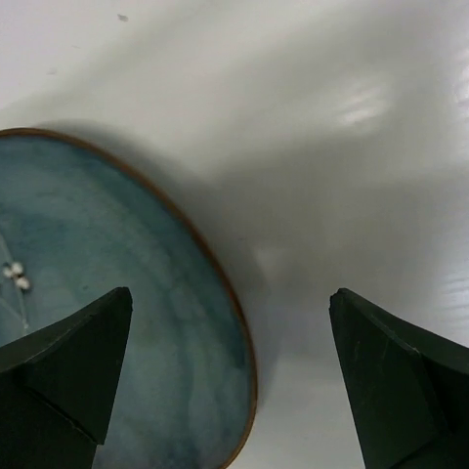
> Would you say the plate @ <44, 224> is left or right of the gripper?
Left
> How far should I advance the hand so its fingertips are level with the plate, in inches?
2.3 inches
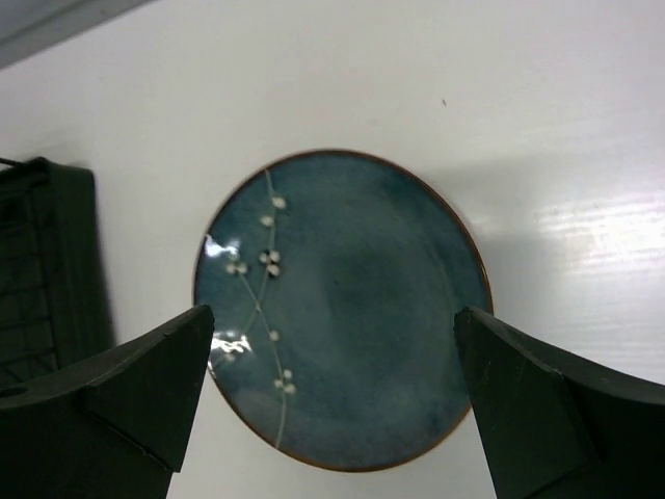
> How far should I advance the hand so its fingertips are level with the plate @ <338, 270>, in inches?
3.7 inches
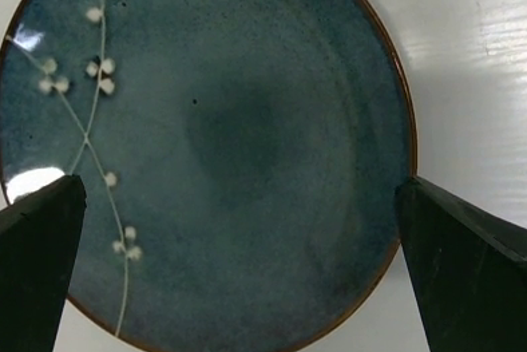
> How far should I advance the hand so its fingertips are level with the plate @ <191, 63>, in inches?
3.9 inches
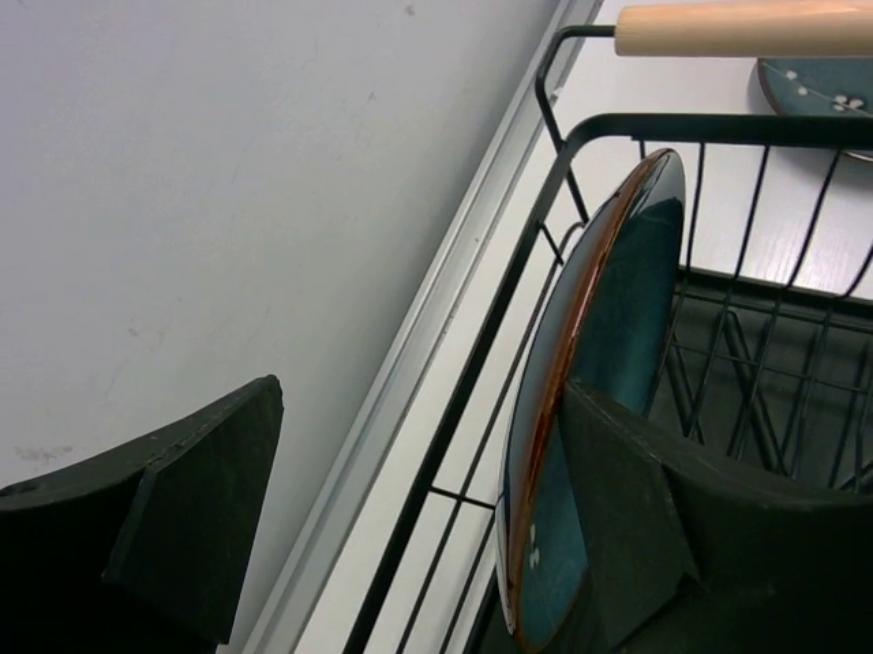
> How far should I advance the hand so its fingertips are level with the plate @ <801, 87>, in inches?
12.4 inches
